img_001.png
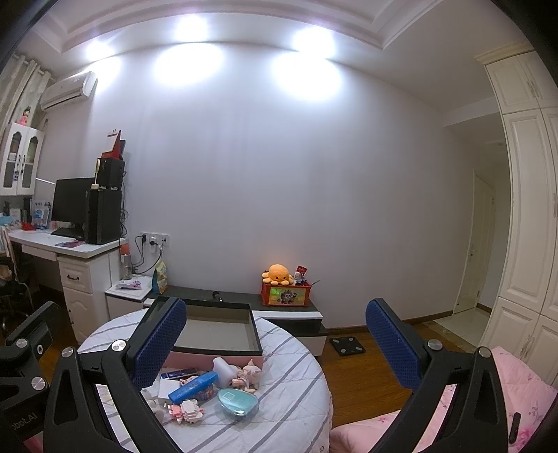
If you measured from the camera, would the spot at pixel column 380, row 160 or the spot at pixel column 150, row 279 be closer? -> spot at pixel column 150, row 279
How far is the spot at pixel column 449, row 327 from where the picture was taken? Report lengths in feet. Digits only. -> 6.0
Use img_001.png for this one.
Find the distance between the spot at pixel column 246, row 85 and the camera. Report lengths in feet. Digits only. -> 4.6
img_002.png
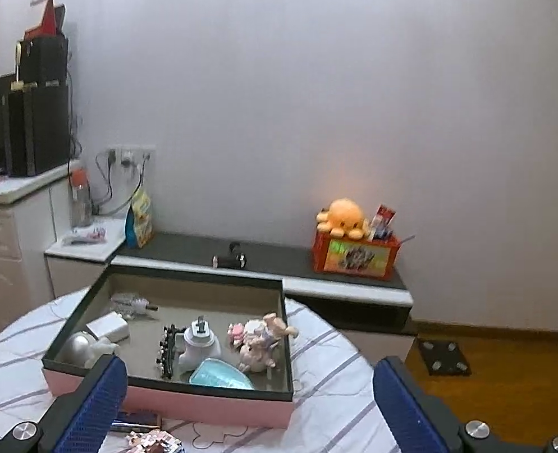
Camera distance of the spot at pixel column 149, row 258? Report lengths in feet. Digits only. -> 4.2
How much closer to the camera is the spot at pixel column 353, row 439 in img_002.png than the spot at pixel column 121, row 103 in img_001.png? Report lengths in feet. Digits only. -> 2.9
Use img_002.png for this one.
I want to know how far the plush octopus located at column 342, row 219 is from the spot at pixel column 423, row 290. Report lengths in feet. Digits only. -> 2.2
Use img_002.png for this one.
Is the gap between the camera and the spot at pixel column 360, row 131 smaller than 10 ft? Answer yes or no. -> Yes.
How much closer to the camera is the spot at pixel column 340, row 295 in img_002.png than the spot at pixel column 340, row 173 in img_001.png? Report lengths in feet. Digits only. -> 1.3
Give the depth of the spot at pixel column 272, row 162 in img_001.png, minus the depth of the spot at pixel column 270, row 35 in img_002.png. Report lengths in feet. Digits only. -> 0.9
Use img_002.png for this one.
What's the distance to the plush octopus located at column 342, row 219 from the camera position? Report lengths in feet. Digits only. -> 4.3
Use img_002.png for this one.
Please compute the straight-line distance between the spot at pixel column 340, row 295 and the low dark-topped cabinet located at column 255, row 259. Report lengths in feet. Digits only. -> 1.2
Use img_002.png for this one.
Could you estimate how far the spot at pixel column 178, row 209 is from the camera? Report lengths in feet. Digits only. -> 4.9
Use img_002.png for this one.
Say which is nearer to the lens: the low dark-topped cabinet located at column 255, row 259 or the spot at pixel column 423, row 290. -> low dark-topped cabinet located at column 255, row 259
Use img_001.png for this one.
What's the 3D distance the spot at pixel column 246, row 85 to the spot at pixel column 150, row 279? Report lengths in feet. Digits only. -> 5.5
